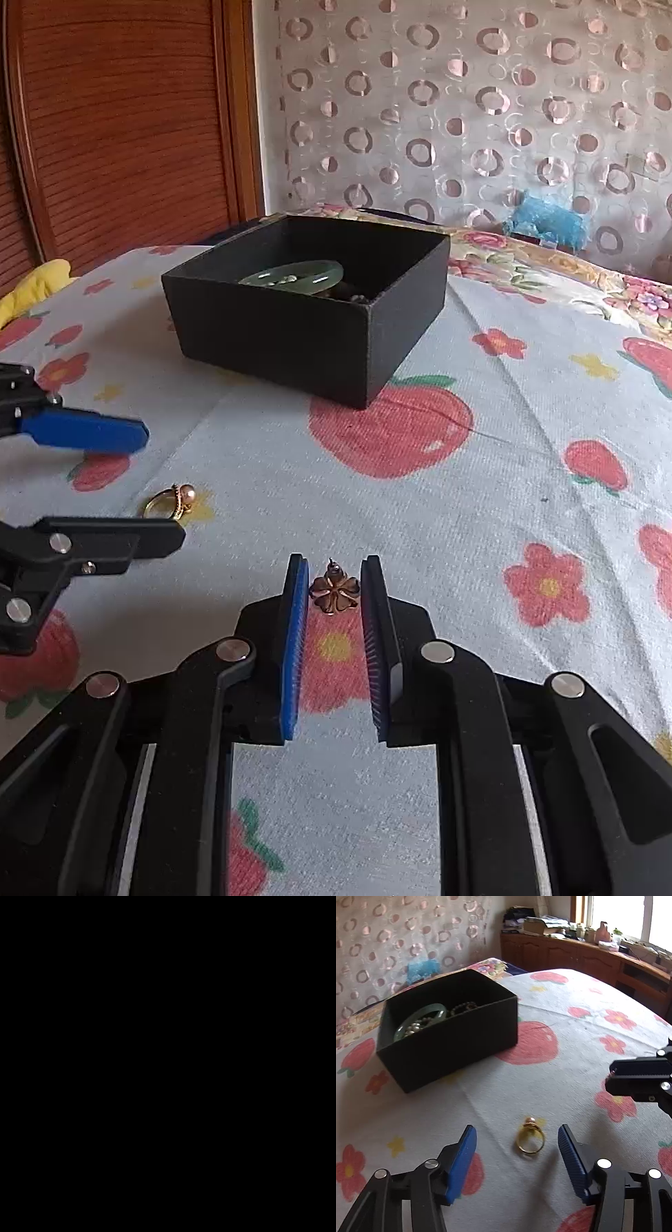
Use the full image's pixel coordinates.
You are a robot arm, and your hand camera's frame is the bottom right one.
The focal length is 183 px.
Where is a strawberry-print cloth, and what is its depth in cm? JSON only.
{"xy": [577, 1047], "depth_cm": 18.9}
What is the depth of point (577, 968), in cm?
119.6
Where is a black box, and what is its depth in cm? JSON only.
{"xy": [446, 1050], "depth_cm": 14.5}
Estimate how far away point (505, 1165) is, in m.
0.116
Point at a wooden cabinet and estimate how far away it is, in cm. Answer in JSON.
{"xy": [577, 955], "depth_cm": 112.3}
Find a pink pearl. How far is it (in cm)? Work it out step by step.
Pixel: (531, 1139)
Edge pixels: (524, 1152), (537, 1125)
Apparent size = √((537 − 524)² + (1152 − 1125)²) = 30 px
True size ≈ 2.1 cm
Distance = focal length × true size / apparent size = 183 × 2.1 / 30 = 12.8 cm
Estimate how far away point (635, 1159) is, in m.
0.112
